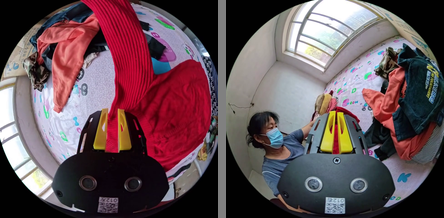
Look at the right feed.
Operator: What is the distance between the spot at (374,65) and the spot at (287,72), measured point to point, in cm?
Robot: around 331.5 centimetres
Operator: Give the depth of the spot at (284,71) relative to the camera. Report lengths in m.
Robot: around 2.063 metres
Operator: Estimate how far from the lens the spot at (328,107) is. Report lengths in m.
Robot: around 1.348 metres
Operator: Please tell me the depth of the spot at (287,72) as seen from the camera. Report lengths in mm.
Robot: around 2167 millimetres
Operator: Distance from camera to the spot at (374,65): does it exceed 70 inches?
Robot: no
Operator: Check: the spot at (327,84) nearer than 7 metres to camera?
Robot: yes
